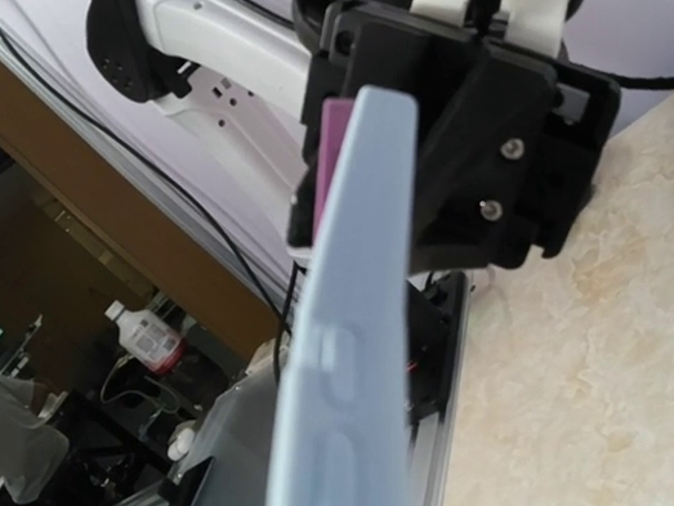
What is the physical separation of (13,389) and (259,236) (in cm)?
234.0

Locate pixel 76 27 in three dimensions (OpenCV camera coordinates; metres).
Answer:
(-0.335, -0.289, 0.786)

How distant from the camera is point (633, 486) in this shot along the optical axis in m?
0.33

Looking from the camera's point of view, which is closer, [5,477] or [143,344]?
[143,344]

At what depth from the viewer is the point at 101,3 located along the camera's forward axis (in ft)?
1.23

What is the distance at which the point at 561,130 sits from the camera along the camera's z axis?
0.20 m

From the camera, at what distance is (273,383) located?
89.4 cm

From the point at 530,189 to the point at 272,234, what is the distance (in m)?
0.67

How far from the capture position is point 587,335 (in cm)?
45.9

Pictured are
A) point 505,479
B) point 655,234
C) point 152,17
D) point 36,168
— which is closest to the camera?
point 152,17

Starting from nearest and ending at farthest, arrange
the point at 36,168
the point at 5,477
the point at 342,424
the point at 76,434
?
the point at 342,424
the point at 36,168
the point at 5,477
the point at 76,434

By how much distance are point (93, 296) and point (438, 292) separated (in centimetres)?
394.1

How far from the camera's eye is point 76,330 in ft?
13.11

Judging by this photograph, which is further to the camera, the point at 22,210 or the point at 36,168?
the point at 22,210

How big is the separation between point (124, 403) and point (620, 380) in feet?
10.84

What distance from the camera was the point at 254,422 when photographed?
839 millimetres

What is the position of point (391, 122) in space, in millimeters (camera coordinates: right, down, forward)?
(9, -21, 107)

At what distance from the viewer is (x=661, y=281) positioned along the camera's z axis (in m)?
0.43

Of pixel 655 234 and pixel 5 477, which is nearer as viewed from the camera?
pixel 655 234

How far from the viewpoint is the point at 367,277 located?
8.0 centimetres

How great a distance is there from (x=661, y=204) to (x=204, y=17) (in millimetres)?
378

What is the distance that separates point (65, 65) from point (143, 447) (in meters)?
3.07

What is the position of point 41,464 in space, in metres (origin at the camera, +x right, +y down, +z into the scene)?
(-1.235, 0.887, 2.548)
